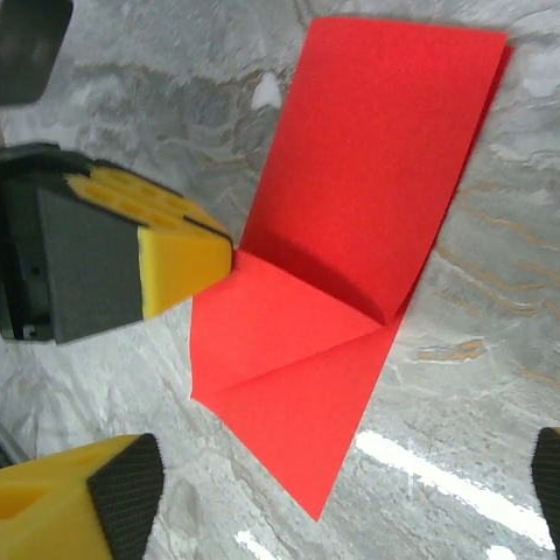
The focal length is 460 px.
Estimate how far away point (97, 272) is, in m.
0.16
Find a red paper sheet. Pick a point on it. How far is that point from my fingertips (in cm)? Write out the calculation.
Where the fingertips would meet: pixel (347, 453), depth ≈ 9.3 cm
Red paper sheet: pixel (389, 99), depth ≈ 16.8 cm
Ahead = object depth - fingertip depth = 16.8 - 9.3 = 7.5 cm
Right of the fingertips ≈ 1.6 cm
Down from the fingertips ≈ -10.2 cm
Straight-line distance = √(ahead² + right² + down²) = √(7.5² + 1.6² + (-10.2)²) = 12.8 cm
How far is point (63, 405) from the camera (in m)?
0.35
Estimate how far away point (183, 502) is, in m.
0.25
